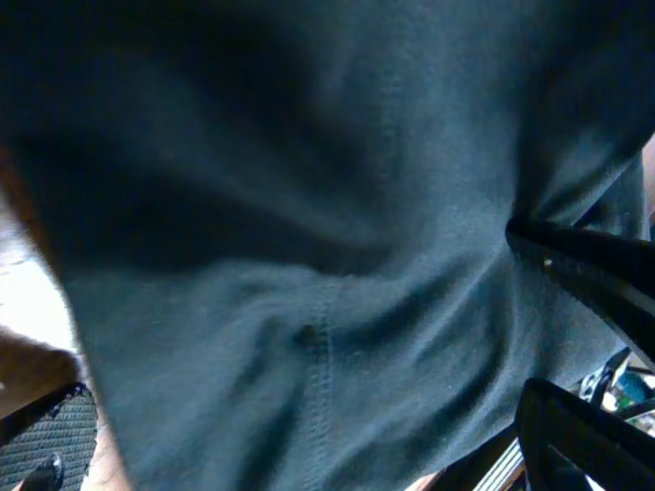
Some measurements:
Range to point <96, 141>? A rough figure will do. Answer in a sentence.
=> The depth of point <96, 141> is 7 cm.
Quick one: depth of point <94, 90>? A rough figure will do. Answer in a sentence.
=> In this image, the depth of point <94, 90> is roughly 7 cm.
Which is further off, point <202, 192> or point <355, 277>? Answer in a sentence.
=> Comparing point <355, 277> and point <202, 192>, the more distant object is point <355, 277>.
What is the distance between the camera and the dark cloth at <307, 205>? A rough figure will do. Answer in a sentence.
=> The camera is separated from the dark cloth at <307, 205> by 10 cm.
From this vantage point, how far off is point <156, 119>? A rough figure will do. Answer in a sentence.
=> The estimated depth of point <156, 119> from the camera is 7 cm.
